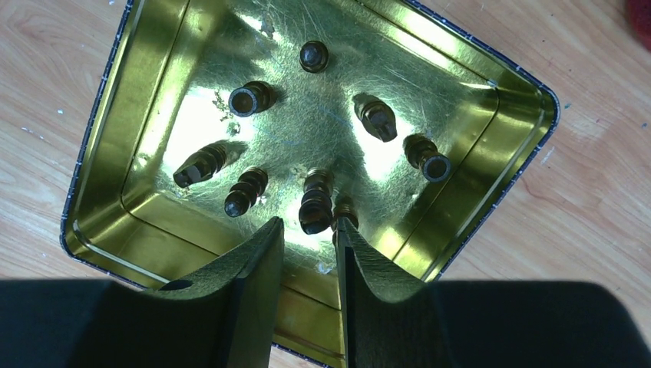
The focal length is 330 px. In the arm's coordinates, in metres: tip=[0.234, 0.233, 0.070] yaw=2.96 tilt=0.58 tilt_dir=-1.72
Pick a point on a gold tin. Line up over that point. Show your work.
Gold tin: pixel (147, 229)
Where the gripper would land: (309, 225)
Offset right in the picture ~ -0.100 m
Offset up in the picture ~ -0.022 m
Picture right, in the arm's axes = (cos(yaw), sin(yaw)) = (cos(2.96), sin(2.96)) = (-0.984, 0.181)
Picture up, in the arm's axes = (-sin(yaw), cos(yaw)) = (-0.181, -0.984)
Move = offset right * picture right + offset up * picture up = -0.100 * (-0.984, 0.181) + (-0.022) * (-0.181, -0.984) = (0.102, 0.004) m
Target = tip + move = (0.234, 0.233) + (0.102, 0.004) = (0.336, 0.237) m
Distance to move = sqrt(0.102**2 + 0.004**2) = 0.102 m
Lined up already (within 0.02 m)? 0.102 >= 0.02, so no
